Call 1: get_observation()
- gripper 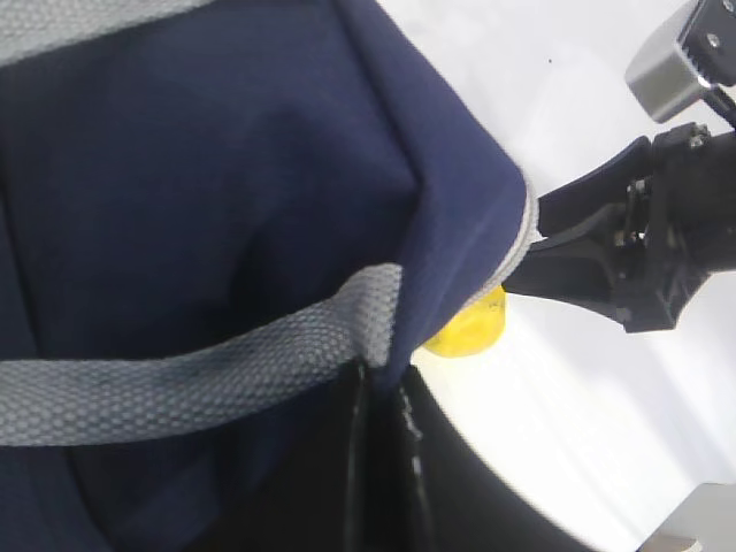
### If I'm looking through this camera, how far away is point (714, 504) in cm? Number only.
47.6

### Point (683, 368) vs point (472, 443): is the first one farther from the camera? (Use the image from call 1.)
yes

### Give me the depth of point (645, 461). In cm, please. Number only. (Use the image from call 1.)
45.5

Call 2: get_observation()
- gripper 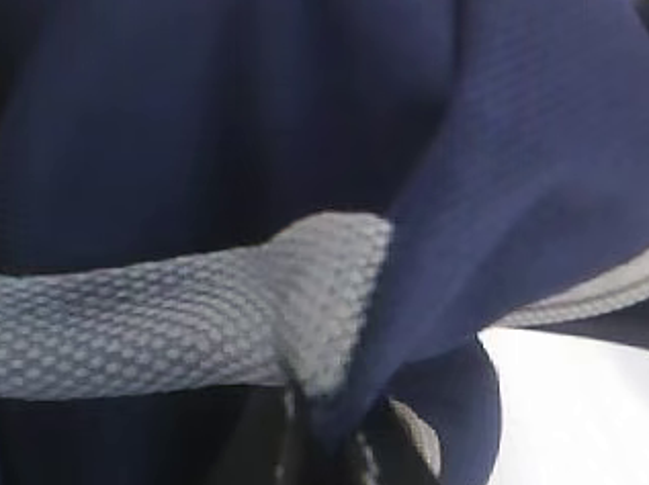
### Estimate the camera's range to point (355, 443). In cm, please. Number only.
10.2

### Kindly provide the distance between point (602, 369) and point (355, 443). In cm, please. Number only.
36.7

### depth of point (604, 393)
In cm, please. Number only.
44.5

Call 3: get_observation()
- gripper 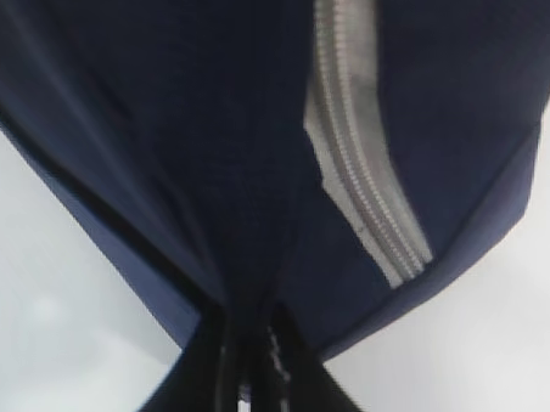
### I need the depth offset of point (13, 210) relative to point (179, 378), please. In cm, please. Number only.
18.7

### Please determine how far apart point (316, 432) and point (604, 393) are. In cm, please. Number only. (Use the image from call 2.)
35.8

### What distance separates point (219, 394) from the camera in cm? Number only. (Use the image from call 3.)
8.4

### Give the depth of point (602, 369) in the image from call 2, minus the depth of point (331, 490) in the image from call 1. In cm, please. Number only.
37.5

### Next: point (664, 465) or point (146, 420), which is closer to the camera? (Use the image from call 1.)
point (146, 420)

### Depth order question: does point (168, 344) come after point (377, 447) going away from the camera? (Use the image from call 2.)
yes

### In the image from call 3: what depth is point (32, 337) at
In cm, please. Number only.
26.2

